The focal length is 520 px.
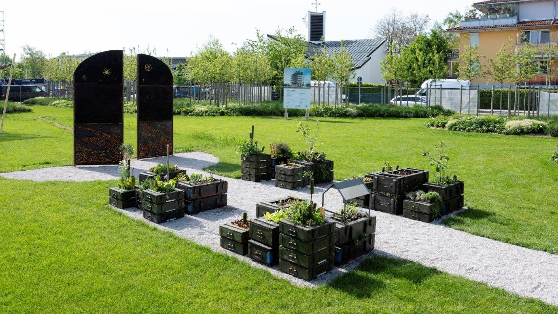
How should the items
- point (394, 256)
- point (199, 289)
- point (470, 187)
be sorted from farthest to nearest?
1. point (470, 187)
2. point (394, 256)
3. point (199, 289)

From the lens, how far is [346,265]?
285 inches

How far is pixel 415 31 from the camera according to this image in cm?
7300

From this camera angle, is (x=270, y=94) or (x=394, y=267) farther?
(x=270, y=94)

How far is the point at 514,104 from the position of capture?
3256 centimetres

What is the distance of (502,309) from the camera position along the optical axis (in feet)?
19.2

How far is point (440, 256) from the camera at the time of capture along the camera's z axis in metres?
7.56

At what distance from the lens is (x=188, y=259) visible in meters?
7.22

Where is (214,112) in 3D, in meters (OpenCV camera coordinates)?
(-4.59, -3.19, 36.78)

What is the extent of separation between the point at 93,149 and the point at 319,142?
852 centimetres

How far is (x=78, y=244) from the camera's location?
7688 mm

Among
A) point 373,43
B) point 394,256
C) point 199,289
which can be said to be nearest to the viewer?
point 199,289

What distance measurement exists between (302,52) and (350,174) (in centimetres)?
3906

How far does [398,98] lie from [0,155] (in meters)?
34.7

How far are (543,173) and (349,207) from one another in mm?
8285

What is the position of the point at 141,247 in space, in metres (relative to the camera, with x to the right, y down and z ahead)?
(-2.05, 1.35, 7.71)

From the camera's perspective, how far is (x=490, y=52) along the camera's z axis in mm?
51500

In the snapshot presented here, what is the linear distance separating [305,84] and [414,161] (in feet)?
56.2

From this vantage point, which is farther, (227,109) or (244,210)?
(227,109)

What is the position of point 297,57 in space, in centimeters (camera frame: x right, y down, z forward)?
(178, -975, 5075)

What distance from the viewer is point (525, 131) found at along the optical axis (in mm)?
23219

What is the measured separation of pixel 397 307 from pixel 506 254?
9.07 feet

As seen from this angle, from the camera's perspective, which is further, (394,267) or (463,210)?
(463,210)
